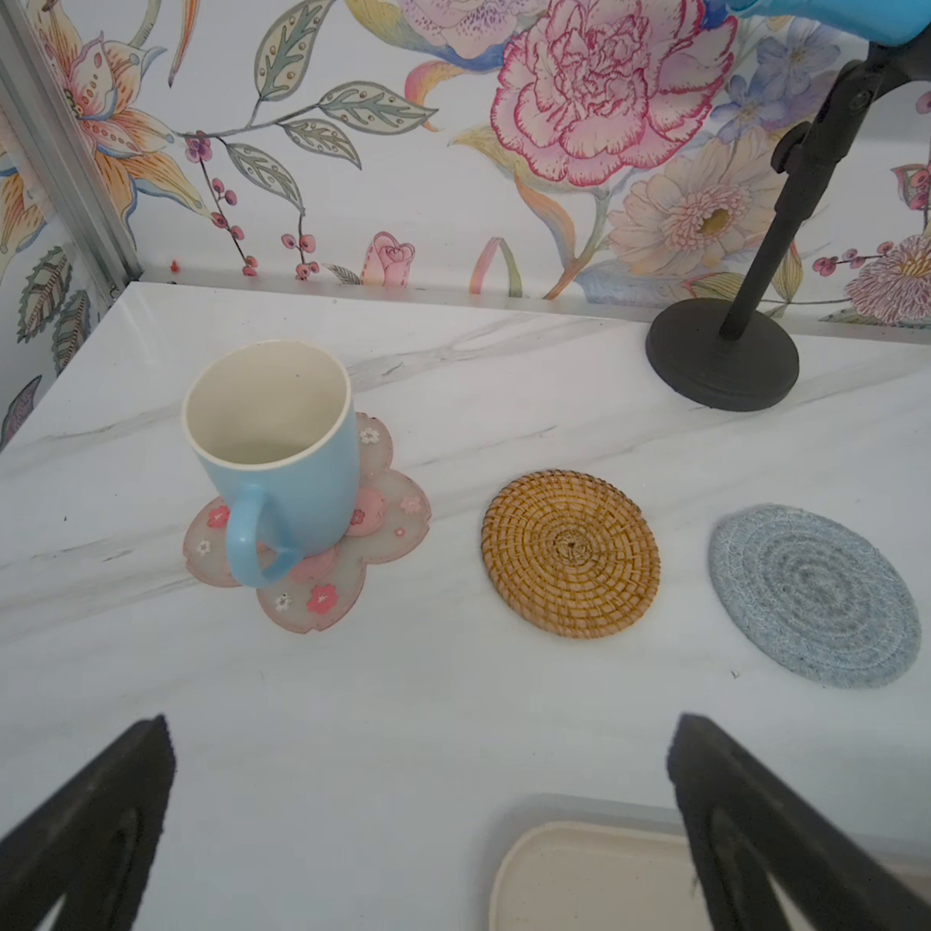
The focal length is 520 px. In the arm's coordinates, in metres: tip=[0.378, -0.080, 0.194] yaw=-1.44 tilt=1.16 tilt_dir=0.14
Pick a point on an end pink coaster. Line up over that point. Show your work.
End pink coaster: pixel (386, 517)
Where the gripper would land: (420, 852)
Gap right in the image ≈ -0.021 m
Gap up in the image ≈ 0.167 m
Image right, in the arm's axes = (cos(yaw), sin(yaw)) = (cos(-1.44), sin(-1.44)) = (0.130, -0.991)
Image up, in the arm's axes = (-sin(yaw), cos(yaw)) = (0.991, 0.130)
Move = gap right × image right + gap up × image up = -0.021 × (0.130, -0.991) + 0.167 × (0.991, 0.130) = (0.163, 0.043) m
Goal = tip + move = (0.378, -0.080) + (0.163, 0.043) = (0.541, -0.037) m
Length of the move = √(0.163² + 0.043²) = 0.169 m
Lined up before the move (within 0.02 m)? 0.169 ≥ 0.02, so no
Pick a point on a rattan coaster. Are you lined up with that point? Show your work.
Rattan coaster: pixel (571, 553)
Where the gripper would land: (420, 852)
Gap right in the image ≈ 0.093 m
Gap up in the image ≈ 0.138 m
Image right, in the arm's axes = (cos(yaw), sin(yaw)) = (cos(-1.44), sin(-1.44)) = (0.130, -0.991)
Image up, in the arm's axes = (-sin(yaw), cos(yaw)) = (0.991, 0.130)
Move = gap right × image right + gap up × image up = 0.093 × (0.130, -0.991) + 0.138 × (0.991, 0.130) = (0.149, -0.074) m
Goal = tip + move = (0.378, -0.080) + (0.149, -0.074) = (0.527, -0.154) m
Length of the move = √(0.149² + (-0.074)²) = 0.166 m
Lined up (within 0.02 m)? 0.166 ≥ 0.02, so no
